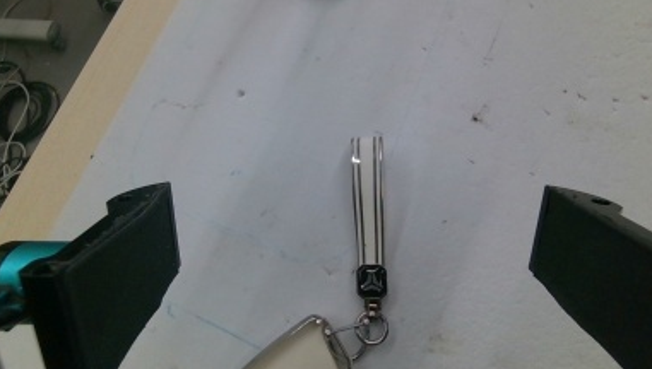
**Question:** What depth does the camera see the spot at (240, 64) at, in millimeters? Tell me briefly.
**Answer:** The distance between the lens and the spot at (240, 64) is 260 mm.

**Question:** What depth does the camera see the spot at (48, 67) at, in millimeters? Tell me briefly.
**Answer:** The distance between the lens and the spot at (48, 67) is 1080 mm.

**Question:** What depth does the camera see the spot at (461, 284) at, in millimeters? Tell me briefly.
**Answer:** The distance between the lens and the spot at (461, 284) is 190 mm.

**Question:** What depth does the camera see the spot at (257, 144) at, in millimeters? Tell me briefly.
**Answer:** The distance between the lens and the spot at (257, 144) is 237 mm.

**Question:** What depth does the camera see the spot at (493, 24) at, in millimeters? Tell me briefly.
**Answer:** The distance between the lens and the spot at (493, 24) is 234 mm.

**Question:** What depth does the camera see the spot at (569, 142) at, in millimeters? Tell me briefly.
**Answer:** The distance between the lens and the spot at (569, 142) is 203 mm.

